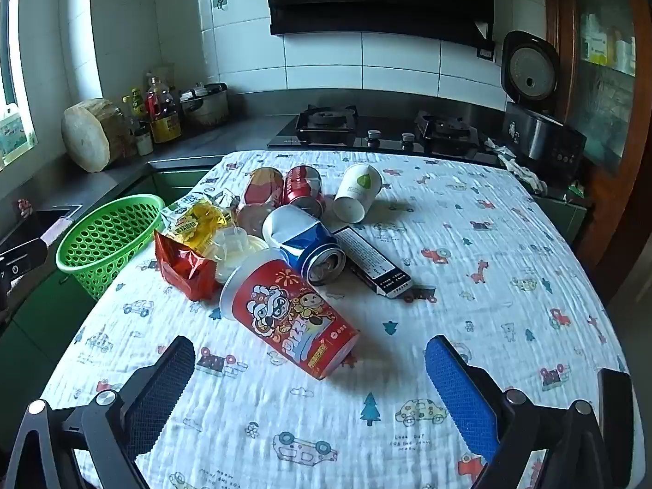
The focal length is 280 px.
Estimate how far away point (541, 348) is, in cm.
23.8
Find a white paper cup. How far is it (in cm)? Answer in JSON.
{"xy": [360, 185], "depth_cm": 41.8}
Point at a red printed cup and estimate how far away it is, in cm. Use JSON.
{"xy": [263, 295], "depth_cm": 24.3}
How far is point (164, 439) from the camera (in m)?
0.201
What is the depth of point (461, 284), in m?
0.327
